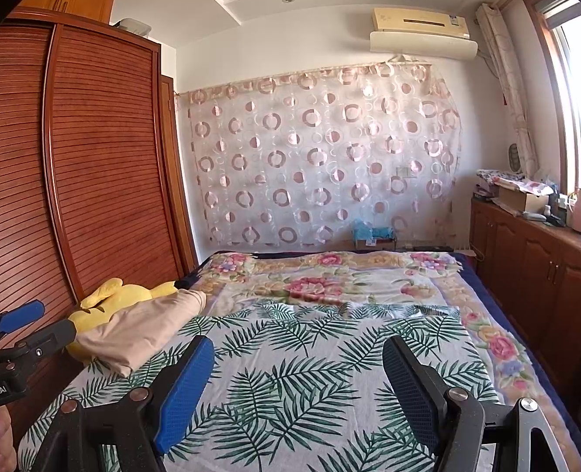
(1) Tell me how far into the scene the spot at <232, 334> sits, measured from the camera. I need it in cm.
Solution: Depth: 44.3 cm.
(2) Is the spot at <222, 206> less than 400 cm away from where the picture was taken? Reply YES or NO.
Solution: YES
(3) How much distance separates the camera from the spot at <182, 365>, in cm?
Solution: Around 8.9 cm.
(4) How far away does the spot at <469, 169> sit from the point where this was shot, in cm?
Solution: About 174.3 cm.
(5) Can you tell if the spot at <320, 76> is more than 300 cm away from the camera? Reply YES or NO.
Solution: NO
